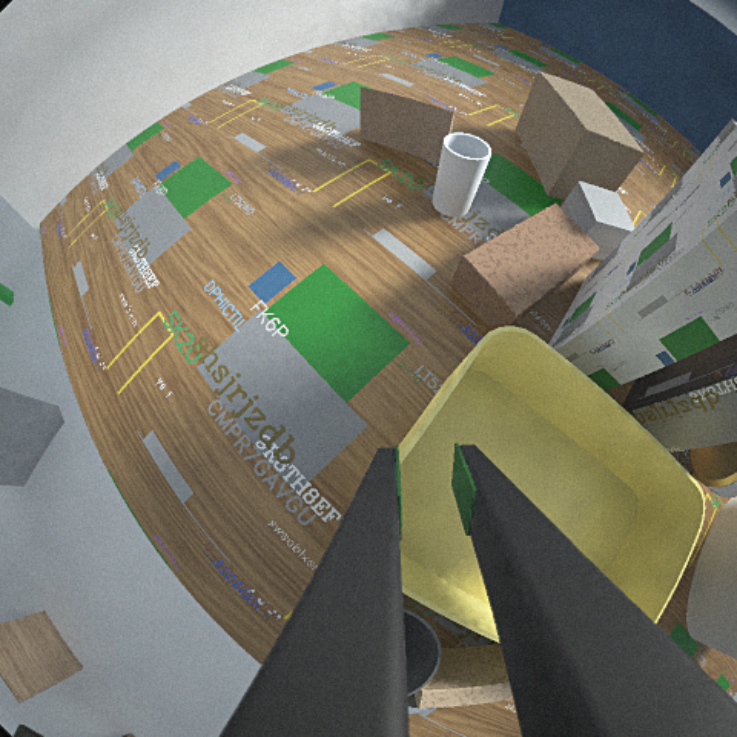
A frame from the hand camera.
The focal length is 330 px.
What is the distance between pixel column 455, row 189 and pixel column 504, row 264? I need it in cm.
7.2

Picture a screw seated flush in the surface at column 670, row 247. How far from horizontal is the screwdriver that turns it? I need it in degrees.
0

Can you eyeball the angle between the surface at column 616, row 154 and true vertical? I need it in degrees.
0

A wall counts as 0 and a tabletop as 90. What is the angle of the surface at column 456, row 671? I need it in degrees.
0

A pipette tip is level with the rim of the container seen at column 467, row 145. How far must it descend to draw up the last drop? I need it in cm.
5.8

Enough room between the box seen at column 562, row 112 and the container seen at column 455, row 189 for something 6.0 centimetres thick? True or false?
true

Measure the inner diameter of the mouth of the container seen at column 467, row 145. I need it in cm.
3.0

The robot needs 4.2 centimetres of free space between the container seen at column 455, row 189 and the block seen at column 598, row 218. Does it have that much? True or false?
true

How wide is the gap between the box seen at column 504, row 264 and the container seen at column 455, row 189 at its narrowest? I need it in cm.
4.2

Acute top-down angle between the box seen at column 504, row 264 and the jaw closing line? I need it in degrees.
36

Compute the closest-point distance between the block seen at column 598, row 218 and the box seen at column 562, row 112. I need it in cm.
2.4

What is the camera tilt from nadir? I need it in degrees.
16

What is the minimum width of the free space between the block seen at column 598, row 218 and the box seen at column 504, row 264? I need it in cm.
0.5

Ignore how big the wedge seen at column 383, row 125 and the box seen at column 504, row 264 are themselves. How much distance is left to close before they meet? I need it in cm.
10.2

